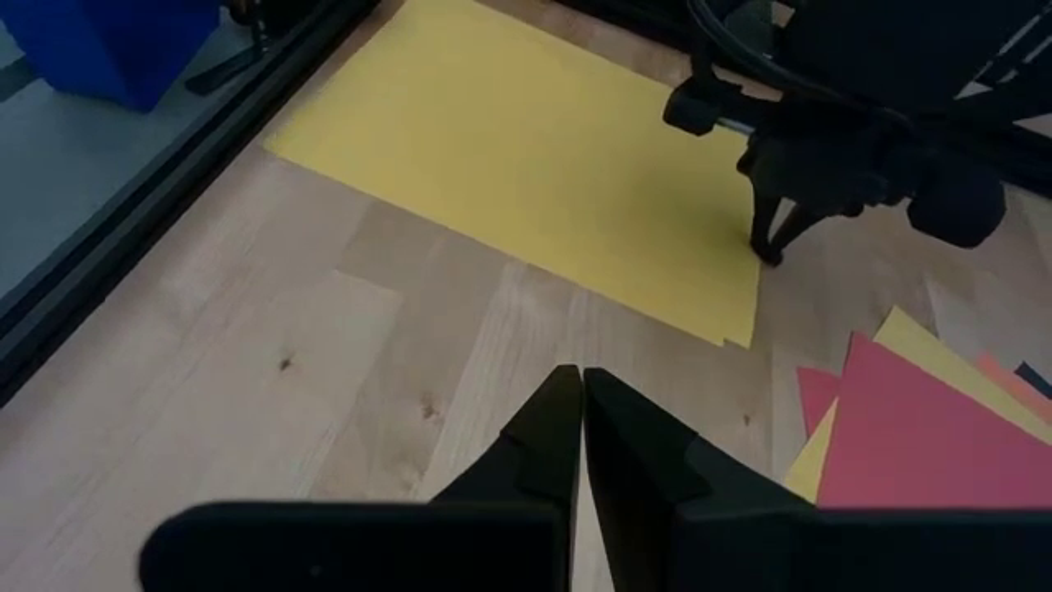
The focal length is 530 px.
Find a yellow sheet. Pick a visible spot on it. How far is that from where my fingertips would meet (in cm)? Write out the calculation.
Where the fingertips would meet: pixel (579, 394), depth ≈ 11.0 cm
Yellow sheet: pixel (477, 122), depth ≈ 37.7 cm
Ahead = object depth - fingertip depth = 37.7 - 11.0 = 26.7 cm
Right of the fingertips ≈ -4.7 cm
Down from the fingertips ≈ -14.6 cm
Straight-line distance = √(ahead² + right² + down²) = √(26.7² + (-4.7)² + (-14.6)²) = 30.8 cm
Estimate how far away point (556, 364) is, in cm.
28.8
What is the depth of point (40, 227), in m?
1.012
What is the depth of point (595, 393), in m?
0.091
